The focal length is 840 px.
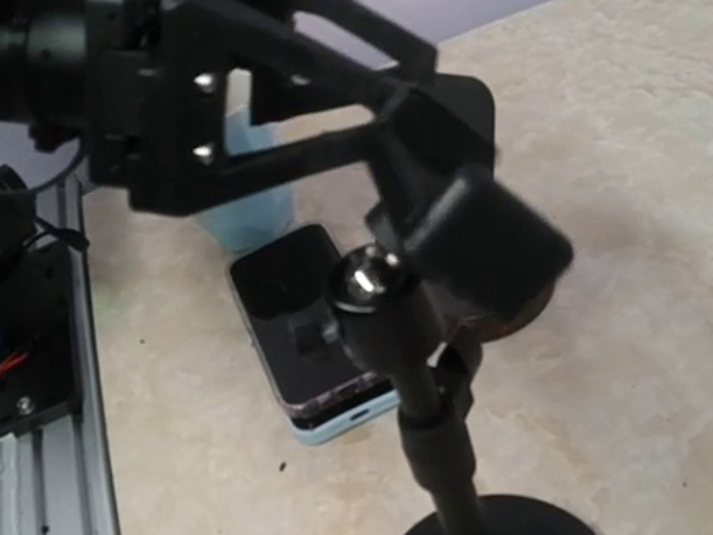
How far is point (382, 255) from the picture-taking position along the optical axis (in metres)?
0.218

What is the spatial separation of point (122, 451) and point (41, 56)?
11.32 inches

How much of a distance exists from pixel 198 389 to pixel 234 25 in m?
0.326

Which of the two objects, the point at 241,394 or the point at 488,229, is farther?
the point at 241,394

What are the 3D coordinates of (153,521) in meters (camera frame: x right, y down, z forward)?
(-0.111, 0.138, 0.440)

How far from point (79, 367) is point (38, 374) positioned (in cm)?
2.8

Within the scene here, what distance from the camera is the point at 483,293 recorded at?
8.04 inches

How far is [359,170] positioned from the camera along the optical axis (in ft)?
2.100

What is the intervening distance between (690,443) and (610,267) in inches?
5.29

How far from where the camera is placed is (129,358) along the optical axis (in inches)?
21.60

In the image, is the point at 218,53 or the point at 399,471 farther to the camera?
the point at 399,471

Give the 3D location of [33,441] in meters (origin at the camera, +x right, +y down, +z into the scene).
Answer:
(-0.208, 0.111, 0.513)

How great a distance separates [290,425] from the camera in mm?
452

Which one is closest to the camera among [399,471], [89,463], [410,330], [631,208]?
[410,330]

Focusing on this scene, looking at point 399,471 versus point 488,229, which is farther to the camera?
point 399,471

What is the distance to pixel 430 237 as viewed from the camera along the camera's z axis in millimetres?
198

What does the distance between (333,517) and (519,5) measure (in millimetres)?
590

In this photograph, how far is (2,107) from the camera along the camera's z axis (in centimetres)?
27.5

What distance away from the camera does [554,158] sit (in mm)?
584

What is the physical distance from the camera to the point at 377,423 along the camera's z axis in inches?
17.72

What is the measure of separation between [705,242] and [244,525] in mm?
313

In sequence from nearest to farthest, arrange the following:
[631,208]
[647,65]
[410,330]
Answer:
1. [410,330]
2. [631,208]
3. [647,65]

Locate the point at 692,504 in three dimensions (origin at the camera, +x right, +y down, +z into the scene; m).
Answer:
(0.155, 0.108, 0.363)
